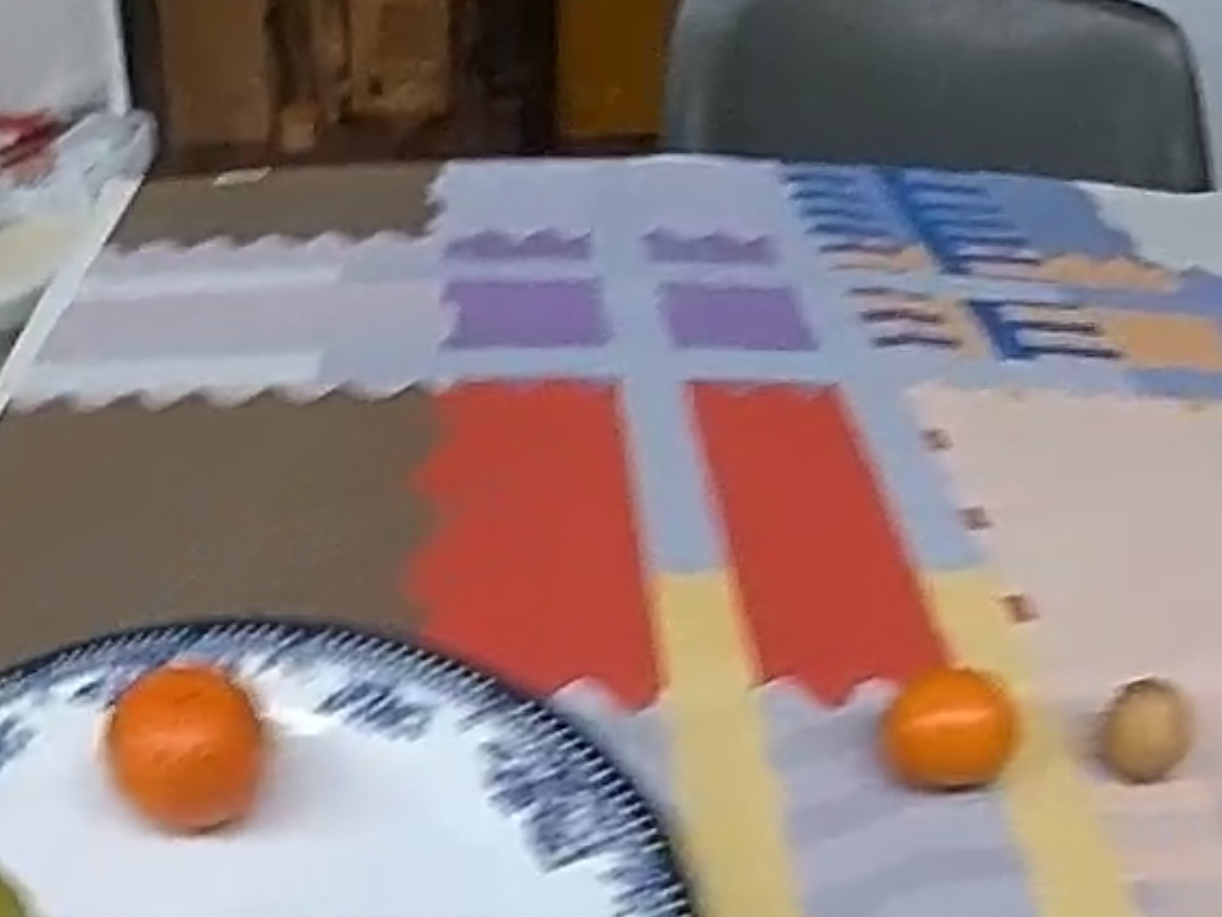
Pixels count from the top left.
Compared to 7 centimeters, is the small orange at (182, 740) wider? no
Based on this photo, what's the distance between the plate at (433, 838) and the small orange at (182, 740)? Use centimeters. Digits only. 6.3
